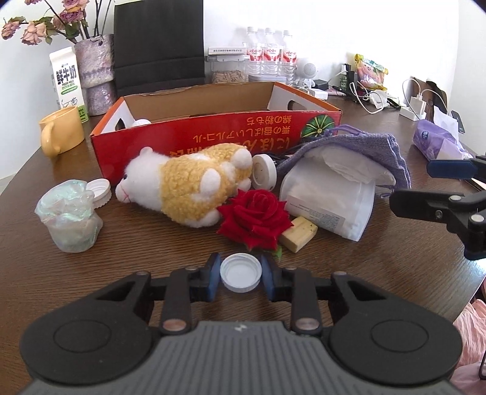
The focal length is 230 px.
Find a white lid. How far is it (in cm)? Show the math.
Position in the image: (240, 270)
Edges: (240, 252), (240, 292)
Apparent size = 292 − 252 = 40 px
Actual size ≈ 2.5 cm
Depth = focal length × actual size ÷ apparent size = 230 × 2.5 ÷ 40 = 14.4 cm
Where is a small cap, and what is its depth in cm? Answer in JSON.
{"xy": [100, 185], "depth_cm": 22.3}
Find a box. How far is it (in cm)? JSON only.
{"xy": [264, 117], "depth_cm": 25.3}
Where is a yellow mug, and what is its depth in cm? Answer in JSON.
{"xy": [61, 128], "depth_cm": 31.6}
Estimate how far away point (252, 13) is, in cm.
54.8
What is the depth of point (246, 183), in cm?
22.2
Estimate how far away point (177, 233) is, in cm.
19.7
